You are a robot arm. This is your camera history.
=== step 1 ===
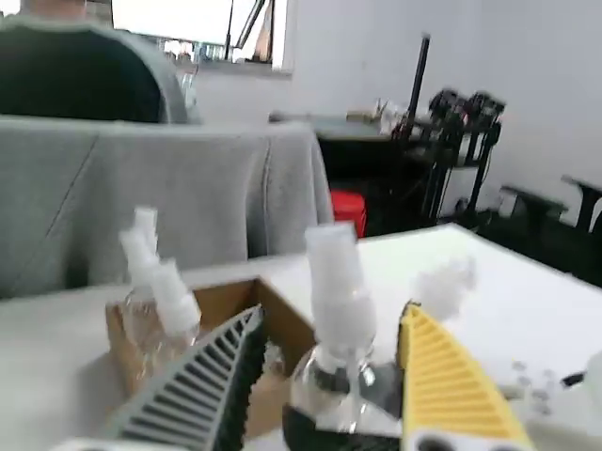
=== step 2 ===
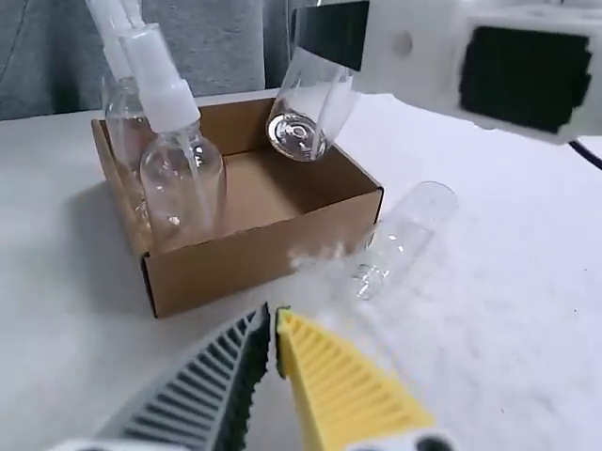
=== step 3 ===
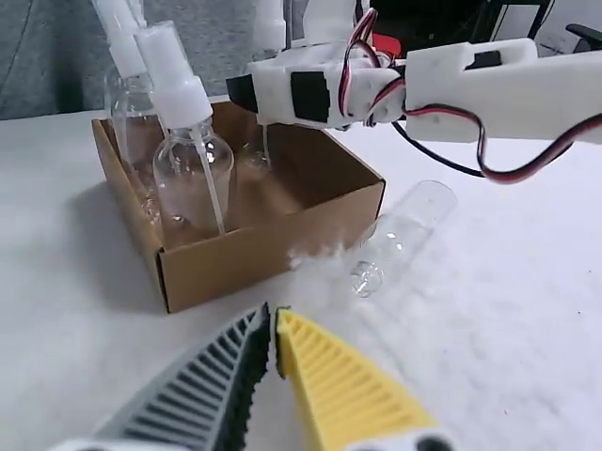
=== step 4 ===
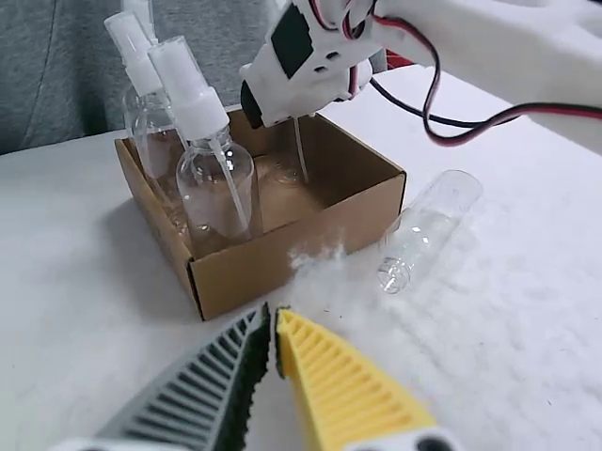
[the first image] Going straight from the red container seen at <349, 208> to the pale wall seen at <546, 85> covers 1.4 meters.
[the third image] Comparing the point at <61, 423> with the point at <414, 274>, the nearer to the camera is the point at <61, 423>.
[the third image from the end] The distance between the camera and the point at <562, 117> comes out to 0.1 meters.
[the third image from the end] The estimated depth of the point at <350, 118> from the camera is 0.5 meters.
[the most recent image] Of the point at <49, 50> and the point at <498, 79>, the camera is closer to the point at <498, 79>.
